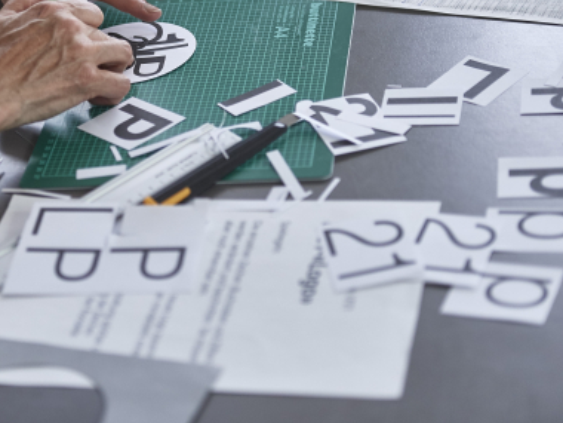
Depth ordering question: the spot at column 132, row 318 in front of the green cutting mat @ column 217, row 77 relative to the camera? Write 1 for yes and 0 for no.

1

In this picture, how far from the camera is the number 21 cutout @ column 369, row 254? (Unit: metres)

0.841 metres.

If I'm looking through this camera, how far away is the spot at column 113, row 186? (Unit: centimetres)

93.1 centimetres.

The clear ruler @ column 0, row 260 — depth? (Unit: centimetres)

87.6 centimetres.

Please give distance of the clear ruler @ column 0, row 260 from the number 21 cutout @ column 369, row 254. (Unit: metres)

0.235 metres.

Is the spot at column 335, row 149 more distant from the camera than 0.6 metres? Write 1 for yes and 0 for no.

1

